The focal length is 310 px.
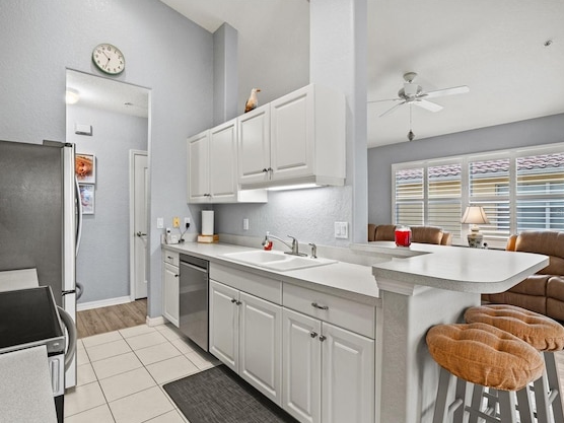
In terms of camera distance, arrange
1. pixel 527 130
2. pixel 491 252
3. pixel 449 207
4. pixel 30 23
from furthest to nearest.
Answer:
1. pixel 449 207
2. pixel 527 130
3. pixel 30 23
4. pixel 491 252

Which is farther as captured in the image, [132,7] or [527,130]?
[527,130]

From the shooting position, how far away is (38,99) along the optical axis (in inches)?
105

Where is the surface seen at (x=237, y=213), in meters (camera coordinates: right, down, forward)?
(-0.49, 0.02, 3.42)

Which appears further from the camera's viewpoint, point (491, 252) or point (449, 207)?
point (449, 207)

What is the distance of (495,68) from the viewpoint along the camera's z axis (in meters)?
3.82

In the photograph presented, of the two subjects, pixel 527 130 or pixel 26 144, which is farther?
pixel 527 130

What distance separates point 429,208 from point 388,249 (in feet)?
17.2

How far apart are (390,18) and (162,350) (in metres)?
3.78

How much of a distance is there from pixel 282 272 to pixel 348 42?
1.66m

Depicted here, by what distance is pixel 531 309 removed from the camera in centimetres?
387

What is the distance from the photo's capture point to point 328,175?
2.13 metres

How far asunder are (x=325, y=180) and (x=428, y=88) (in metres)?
3.33

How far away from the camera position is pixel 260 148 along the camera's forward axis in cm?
254

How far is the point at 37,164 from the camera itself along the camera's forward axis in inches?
78.4

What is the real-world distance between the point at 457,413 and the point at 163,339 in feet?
8.35

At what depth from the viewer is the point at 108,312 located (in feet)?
12.4

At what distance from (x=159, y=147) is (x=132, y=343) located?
204 centimetres

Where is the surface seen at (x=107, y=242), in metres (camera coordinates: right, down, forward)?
(-2.34, 0.42, 4.06)

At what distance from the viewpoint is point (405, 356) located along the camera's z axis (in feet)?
4.08

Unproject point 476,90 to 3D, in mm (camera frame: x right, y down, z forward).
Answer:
(2642, -1648, 4403)

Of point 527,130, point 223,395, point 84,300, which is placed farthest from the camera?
point 527,130

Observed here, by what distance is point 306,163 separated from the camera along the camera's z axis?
2.11 meters
